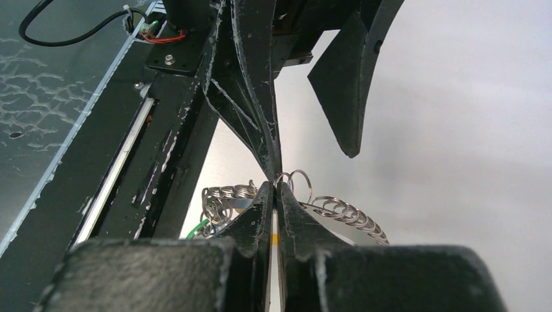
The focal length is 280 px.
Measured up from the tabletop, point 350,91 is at 13.7 centimeters.
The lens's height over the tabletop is 29.0 centimeters.
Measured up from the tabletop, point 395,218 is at 0.0 centimeters.
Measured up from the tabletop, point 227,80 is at 15.4 centimeters.
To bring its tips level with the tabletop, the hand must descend 14.9 centimeters.
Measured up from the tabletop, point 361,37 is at 16.8 centimeters.
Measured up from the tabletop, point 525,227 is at 0.0 centimeters.
